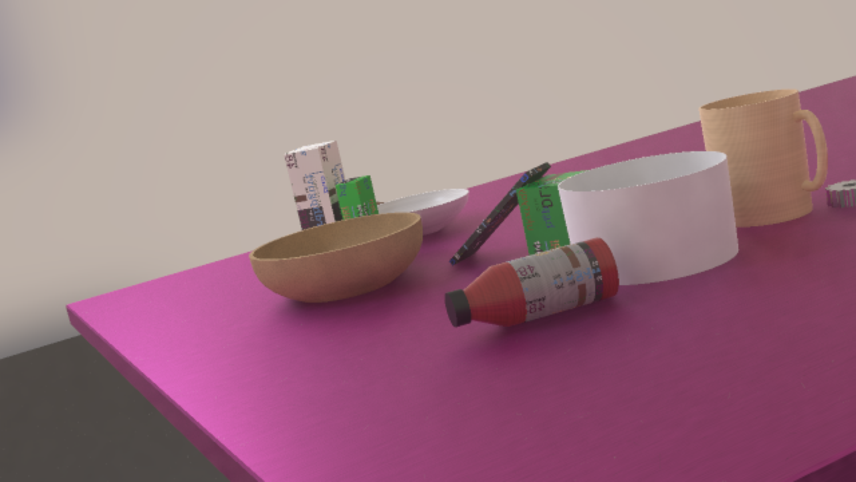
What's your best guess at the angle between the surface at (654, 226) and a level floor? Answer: 88 degrees
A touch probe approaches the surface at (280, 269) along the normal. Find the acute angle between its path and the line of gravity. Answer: 85 degrees
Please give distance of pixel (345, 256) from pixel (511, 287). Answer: 261 mm
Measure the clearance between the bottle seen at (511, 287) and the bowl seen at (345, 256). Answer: 205 mm
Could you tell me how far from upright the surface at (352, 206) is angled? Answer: 0 degrees
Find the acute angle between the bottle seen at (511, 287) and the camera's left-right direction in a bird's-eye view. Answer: 16 degrees
